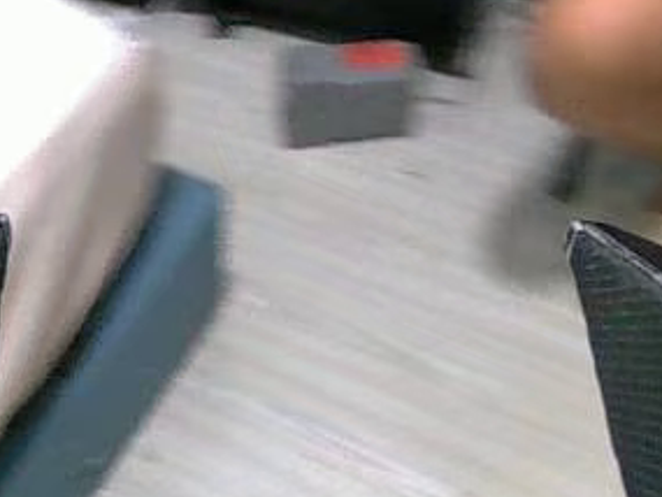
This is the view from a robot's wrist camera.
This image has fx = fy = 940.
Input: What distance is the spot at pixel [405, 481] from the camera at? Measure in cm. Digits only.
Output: 95.3
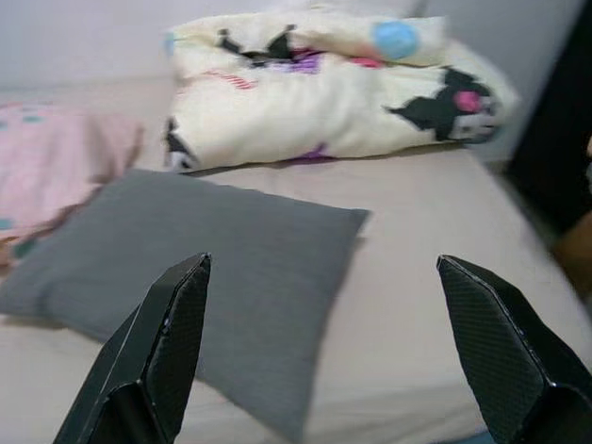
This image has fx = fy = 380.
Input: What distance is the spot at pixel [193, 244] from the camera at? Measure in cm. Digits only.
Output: 44.3
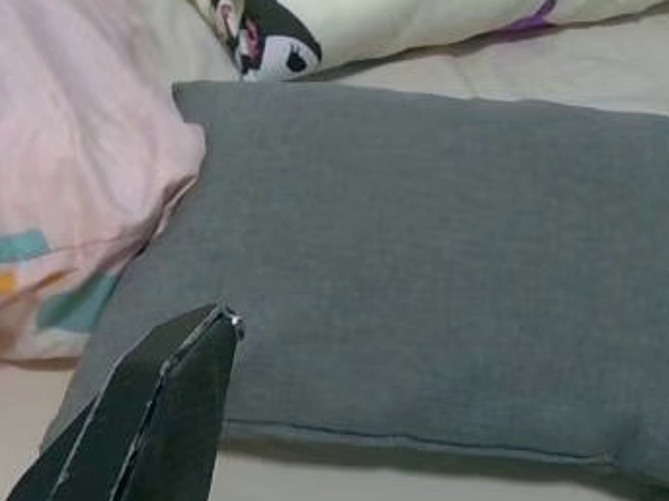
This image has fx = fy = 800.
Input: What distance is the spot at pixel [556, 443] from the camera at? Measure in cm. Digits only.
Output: 41.0
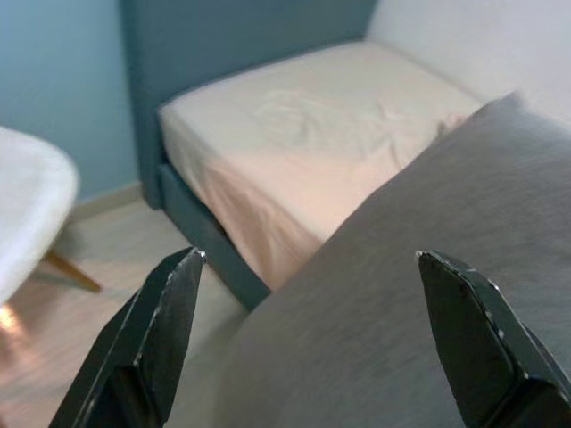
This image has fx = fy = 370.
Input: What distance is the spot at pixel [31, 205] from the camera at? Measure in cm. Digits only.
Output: 55.1
